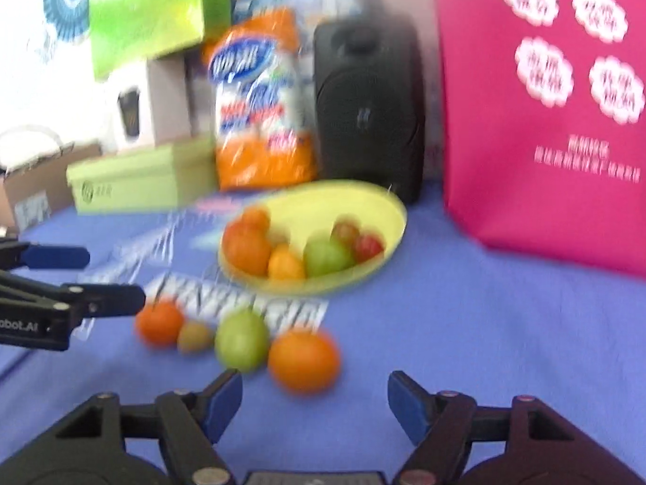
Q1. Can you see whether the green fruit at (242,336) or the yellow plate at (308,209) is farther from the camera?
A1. It's the yellow plate.

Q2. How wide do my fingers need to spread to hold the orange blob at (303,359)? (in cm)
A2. Looks like 4.2 centimeters.

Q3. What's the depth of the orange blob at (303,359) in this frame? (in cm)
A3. Somewhere near 19.0 centimeters.

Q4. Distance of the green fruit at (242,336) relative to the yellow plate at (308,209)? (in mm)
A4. Close to 235 millimeters.

